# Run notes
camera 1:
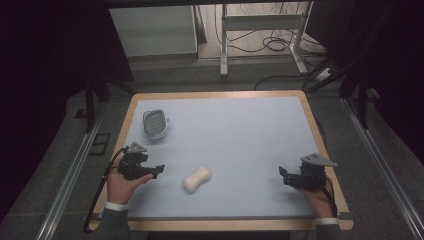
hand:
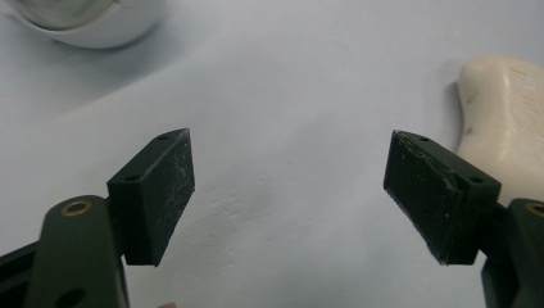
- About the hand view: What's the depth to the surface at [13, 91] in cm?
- The distance from the camera to the surface at [13, 91] is 16.3 cm.
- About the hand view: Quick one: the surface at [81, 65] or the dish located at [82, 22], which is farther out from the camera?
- Comparing the dish located at [82, 22] with the surface at [81, 65], the object at greater depth is the surface at [81, 65].
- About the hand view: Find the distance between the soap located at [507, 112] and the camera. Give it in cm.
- The soap located at [507, 112] lies at roughly 14.8 cm from the camera.
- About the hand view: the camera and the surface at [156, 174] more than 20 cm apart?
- no
